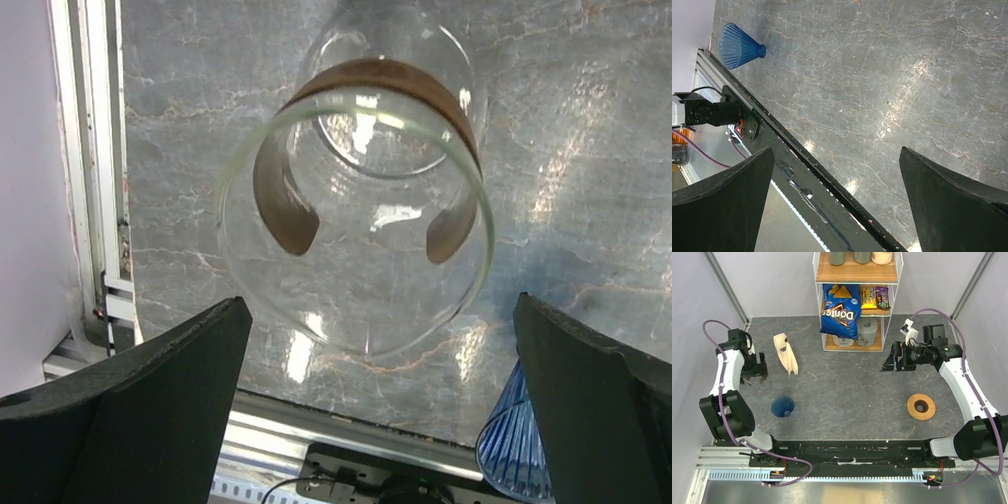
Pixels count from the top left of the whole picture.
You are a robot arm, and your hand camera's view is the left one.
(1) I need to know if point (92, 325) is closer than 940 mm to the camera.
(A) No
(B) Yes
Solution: (B)
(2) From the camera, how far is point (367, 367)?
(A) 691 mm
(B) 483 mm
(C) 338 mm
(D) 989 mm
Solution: (C)
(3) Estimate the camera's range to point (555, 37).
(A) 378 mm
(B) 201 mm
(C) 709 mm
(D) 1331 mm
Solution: (B)
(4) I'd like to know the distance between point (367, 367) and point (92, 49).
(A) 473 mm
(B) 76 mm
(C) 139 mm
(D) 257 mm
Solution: (D)
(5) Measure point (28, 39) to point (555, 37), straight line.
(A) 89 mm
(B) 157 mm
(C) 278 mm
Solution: (C)
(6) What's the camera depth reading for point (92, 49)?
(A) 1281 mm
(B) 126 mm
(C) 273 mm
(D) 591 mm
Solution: (C)
